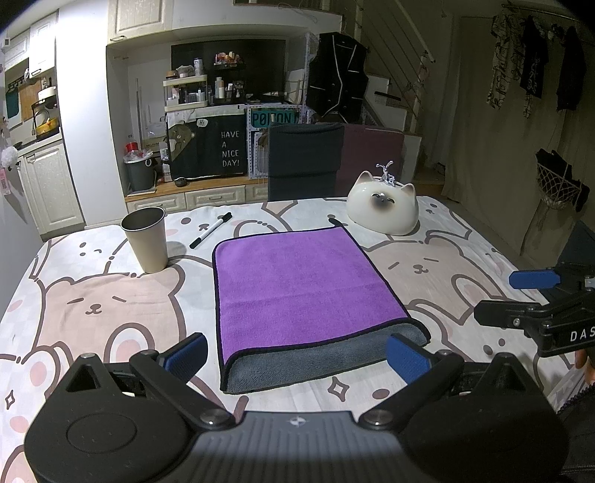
| sensor-to-surface at column 77, row 304 distance | 39.2 centimetres |
| the surface at column 493, row 401 distance to camera | 5.5 centimetres |
| farther object (the surface at column 147, row 83 | the surface at column 223, row 372) | the surface at column 147, row 83 |
